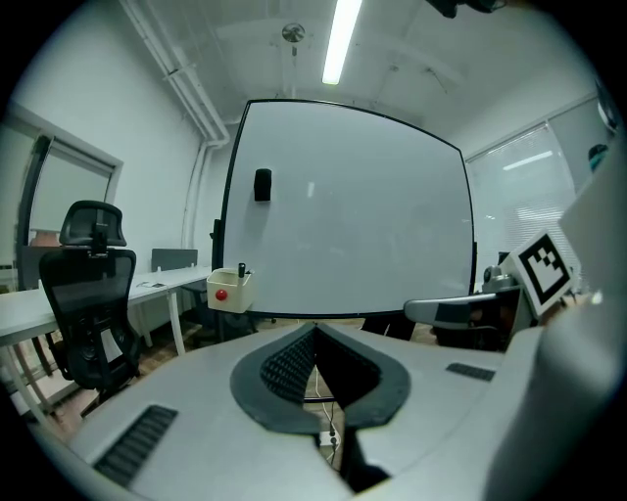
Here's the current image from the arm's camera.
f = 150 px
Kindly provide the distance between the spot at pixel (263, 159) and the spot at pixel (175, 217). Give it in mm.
around 2042 mm
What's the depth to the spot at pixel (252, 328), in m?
around 1.663 m
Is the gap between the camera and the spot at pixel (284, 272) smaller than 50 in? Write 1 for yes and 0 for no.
1
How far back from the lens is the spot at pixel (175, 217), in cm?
around 158.3 cm
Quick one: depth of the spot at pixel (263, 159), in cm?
around 46.8 cm
